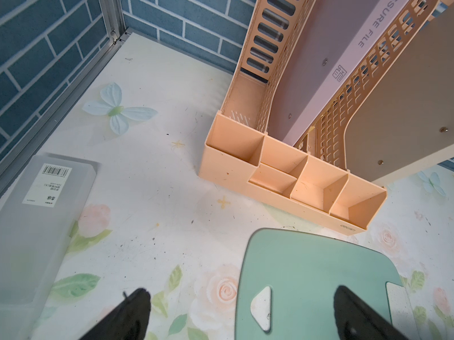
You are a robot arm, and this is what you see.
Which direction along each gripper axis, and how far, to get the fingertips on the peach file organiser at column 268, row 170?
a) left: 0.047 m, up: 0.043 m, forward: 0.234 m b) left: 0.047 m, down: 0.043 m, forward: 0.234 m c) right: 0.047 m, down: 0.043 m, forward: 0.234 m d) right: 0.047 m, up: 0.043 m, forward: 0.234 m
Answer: c)
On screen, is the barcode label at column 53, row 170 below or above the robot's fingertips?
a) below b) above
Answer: b)
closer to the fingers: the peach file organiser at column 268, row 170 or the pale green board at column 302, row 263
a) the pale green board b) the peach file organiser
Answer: b)
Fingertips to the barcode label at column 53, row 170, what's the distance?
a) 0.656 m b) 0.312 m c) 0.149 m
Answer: b)
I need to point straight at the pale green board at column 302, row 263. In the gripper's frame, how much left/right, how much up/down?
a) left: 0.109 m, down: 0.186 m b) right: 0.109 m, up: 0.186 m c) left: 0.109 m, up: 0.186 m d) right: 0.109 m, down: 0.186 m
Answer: d)
